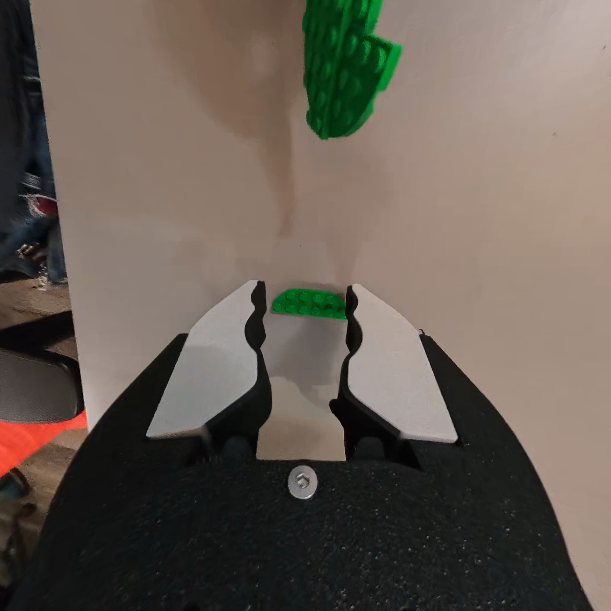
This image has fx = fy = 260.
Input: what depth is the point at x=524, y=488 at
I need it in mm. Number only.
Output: 52
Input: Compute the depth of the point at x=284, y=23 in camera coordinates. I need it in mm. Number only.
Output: 125
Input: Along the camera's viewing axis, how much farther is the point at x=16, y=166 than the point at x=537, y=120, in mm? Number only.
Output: 131
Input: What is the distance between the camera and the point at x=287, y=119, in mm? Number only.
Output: 136
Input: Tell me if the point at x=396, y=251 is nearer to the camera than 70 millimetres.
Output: no
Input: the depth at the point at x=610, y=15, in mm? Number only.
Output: 105
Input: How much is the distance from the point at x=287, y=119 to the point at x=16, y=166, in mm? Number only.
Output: 296
